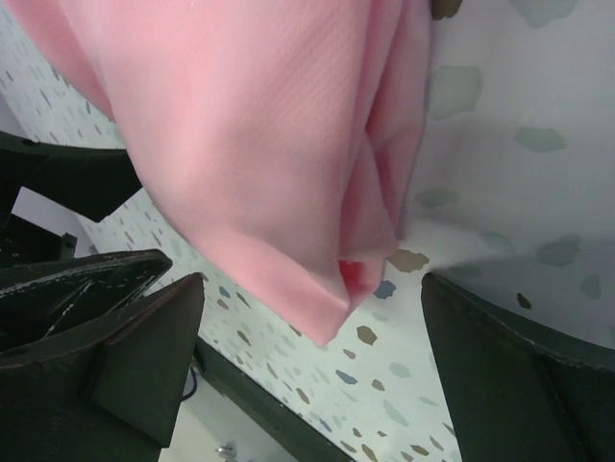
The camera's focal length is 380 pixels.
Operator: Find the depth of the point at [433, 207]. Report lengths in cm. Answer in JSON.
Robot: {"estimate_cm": 13.0}
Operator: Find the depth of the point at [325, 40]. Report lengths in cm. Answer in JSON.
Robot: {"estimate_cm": 9.0}
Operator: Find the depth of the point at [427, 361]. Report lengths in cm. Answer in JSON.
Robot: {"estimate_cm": 17.9}
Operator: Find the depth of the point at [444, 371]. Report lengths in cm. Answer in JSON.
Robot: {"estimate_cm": 12.4}
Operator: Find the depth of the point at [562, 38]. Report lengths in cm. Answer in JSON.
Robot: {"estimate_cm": 8.2}
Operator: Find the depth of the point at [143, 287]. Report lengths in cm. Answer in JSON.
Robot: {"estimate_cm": 19.5}
